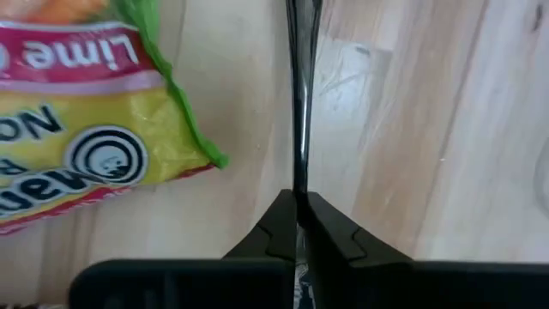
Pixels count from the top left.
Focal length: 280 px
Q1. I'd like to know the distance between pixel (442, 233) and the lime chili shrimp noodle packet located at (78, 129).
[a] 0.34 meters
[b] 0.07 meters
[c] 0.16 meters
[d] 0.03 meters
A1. c

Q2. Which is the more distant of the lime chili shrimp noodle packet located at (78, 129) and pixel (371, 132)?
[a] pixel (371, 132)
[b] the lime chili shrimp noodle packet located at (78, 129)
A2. a

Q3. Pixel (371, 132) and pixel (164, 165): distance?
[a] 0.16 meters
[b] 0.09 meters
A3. b

